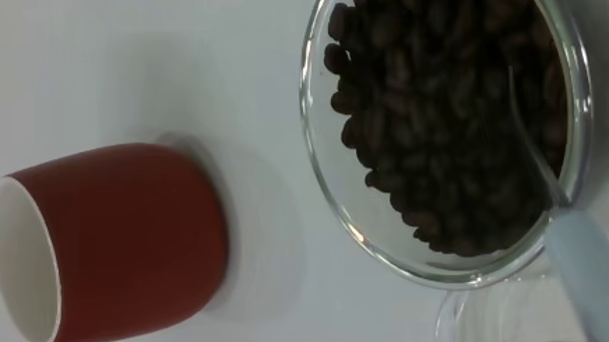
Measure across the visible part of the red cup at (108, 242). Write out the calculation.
Real size ≈ 8.8 cm
Endpoints: (88, 151), (129, 335)
Size in the image = √((129 − 88)² + (335 − 151)²) = 189 px
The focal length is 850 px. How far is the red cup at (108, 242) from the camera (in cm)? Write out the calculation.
Distance = focal length × real size ÷ size in the image = 850 × 8.8 ÷ 189 = 39.6 cm
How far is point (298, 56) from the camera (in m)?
0.351
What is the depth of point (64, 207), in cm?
36.4
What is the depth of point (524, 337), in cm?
28.7
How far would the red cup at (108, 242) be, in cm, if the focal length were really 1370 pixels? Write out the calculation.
Distance = focal length × real size ÷ size in the image = 1370 × 8.8 ÷ 189 = 63.8 cm
